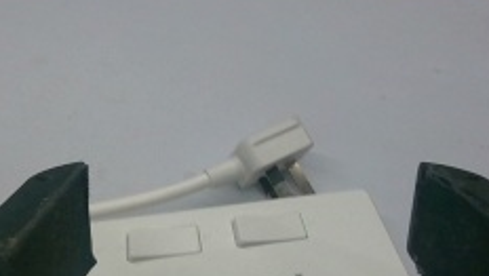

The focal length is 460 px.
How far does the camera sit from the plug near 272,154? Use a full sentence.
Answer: The plug near 272,154 appears at a camera distance of 20.9 cm.
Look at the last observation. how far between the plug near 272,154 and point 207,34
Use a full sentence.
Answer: The distance separating the plug near 272,154 and point 207,34 is roughly 15.8 cm.
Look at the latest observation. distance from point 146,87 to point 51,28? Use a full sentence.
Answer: In the real scene, point 146,87 and point 51,28 are separated by 10.5 cm, point to point.
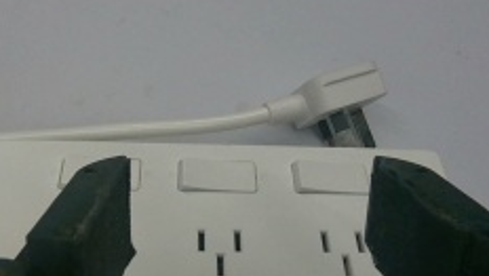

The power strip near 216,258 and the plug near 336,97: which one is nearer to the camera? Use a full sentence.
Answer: Comparing how far the power strip near 216,258 and the plug near 336,97 are from the camera, the nearer is the power strip.
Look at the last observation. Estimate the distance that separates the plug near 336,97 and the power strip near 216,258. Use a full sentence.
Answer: Measured in 3D, the distance from the plug near 336,97 to the power strip near 216,258 is 8.7 cm.
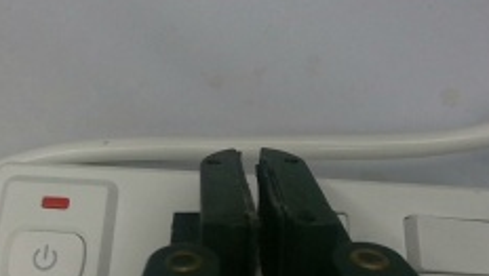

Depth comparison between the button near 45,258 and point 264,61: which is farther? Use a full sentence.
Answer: Between the button near 45,258 and point 264,61, the greater distance from the camera belongs to point 264,61.
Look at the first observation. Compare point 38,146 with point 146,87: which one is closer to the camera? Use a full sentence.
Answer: Weighing point 38,146 against point 146,87 for camera distance, the nearer is point 38,146.
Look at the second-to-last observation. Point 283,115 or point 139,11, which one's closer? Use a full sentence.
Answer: Weighing point 139,11 against point 283,115 for camera distance, the nearer is point 283,115.
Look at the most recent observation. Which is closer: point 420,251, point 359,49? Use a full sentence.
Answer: Depth-wise, of point 420,251 and point 359,49, the nearer is point 420,251.
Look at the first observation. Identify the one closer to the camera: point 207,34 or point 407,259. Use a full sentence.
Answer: Checking point 207,34 against point 407,259, the one with less depth is point 407,259.
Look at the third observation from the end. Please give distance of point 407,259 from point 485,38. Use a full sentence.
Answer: From point 407,259 to point 485,38 it is 21.7 cm.
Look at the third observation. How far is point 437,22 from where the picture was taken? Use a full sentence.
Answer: Looking through the camera, point 437,22 is about 17.7 cm away.
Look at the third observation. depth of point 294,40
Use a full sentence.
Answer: The camera is separated from point 294,40 by 16.8 cm.
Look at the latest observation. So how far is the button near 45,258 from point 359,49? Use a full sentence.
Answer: The button near 45,258 and point 359,49 are 12.5 cm apart.
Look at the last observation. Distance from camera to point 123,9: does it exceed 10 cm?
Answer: Yes
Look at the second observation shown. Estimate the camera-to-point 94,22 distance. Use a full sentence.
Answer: The distance between the lens and point 94,22 is 25.4 cm.
